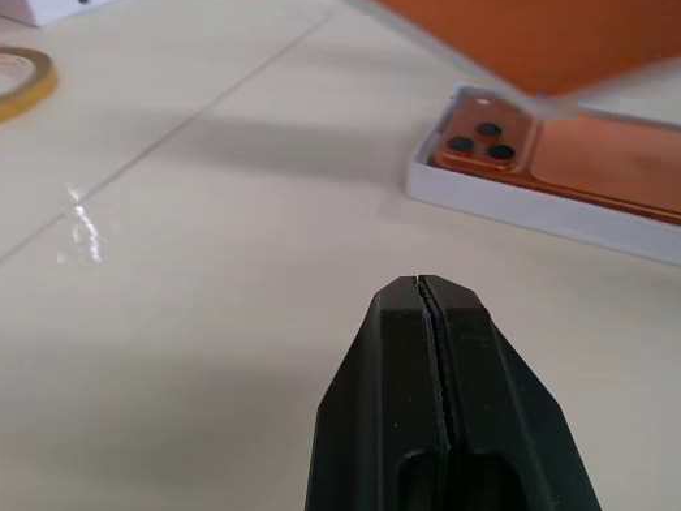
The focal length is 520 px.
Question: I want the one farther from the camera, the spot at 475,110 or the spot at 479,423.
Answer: The spot at 475,110 lies farther out.

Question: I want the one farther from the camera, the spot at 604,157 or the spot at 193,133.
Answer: The spot at 193,133 lies farther out.

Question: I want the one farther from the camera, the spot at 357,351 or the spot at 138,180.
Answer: The spot at 138,180 lies farther out.

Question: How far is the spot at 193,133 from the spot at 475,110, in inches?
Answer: I'd say 6.5 inches.

